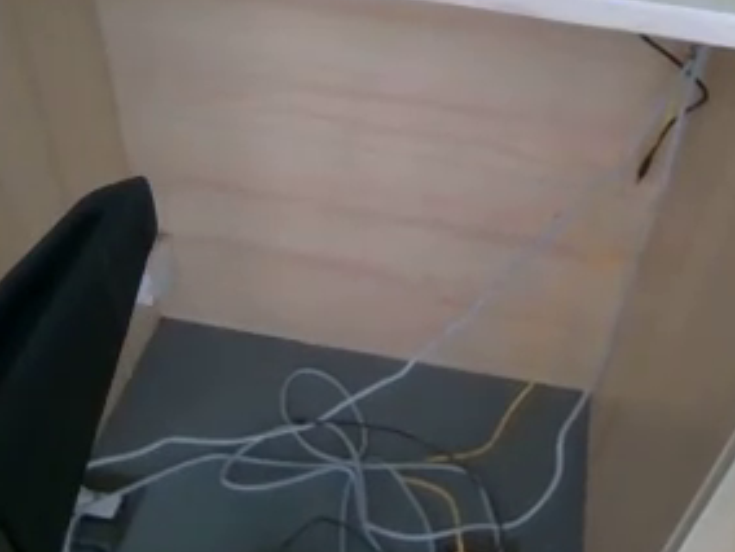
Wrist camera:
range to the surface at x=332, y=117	1050 mm
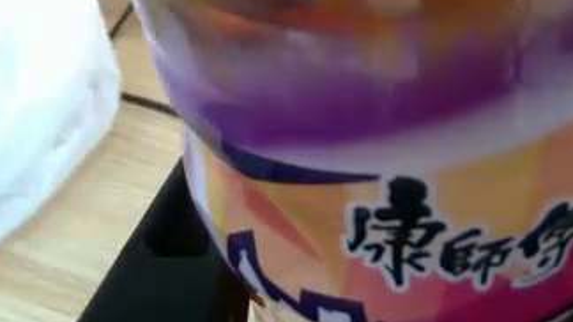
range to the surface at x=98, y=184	388 mm
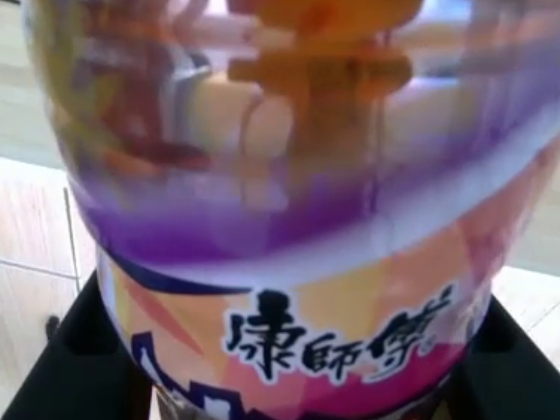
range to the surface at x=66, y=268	458 mm
